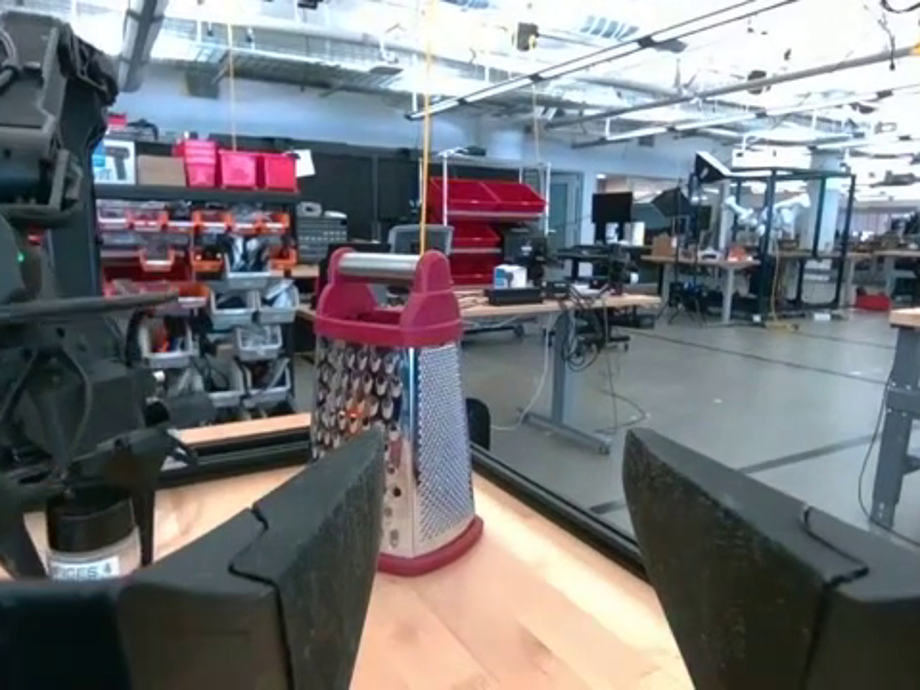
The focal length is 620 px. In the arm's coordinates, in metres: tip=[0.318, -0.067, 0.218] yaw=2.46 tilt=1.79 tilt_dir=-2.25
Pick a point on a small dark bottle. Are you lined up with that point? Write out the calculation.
Small dark bottle: pixel (91, 537)
Where the gripper would land if it went straight down: below the picture
Gap right in the picture ≈ -0.209 m
Gap up in the picture ≈ 0.218 m
Picture right, in the arm's axes = (cos(yaw), sin(yaw)) = (cos(2.46), sin(2.46)) = (-0.777, 0.630)
Picture up, in the arm's axes = (-sin(yaw), cos(yaw)) = (-0.630, -0.777)
Move = gap right × picture right + gap up × picture up = -0.209 × (-0.777, 0.630) + 0.218 × (-0.630, -0.777) = (0.025, -0.301) m
Goal = tip + move = (0.318, -0.067) + (0.025, -0.301) = (0.343, -0.368) m
Distance to move = √(0.025² + (-0.301)²) = 0.302 m
Lined up (within 0.02 m)? 0.302 ≥ 0.02, so no
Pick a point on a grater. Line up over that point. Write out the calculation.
Grater: pixel (395, 411)
Where the gripper would land if it went straight down: below the picture
Gap right in the picture ≈ -0.048 m
Gap up in the picture ≈ 0.356 m
Picture right, in the arm's axes = (cos(yaw), sin(yaw)) = (cos(2.46), sin(2.46)) = (-0.777, 0.630)
Picture up, in the arm's axes = (-sin(yaw), cos(yaw)) = (-0.630, -0.777)
Move = gap right × picture right + gap up × picture up = -0.048 × (-0.777, 0.630) + 0.356 × (-0.630, -0.777) = (-0.187, -0.307) m
Goal = tip + move = (0.318, -0.067) + (-0.187, -0.307) = (0.131, -0.374) m
Distance to move = √((-0.187)² + (-0.307)²) = 0.359 m
Already lined up (within 0.02 m)? 0.359 ≥ 0.02, so no
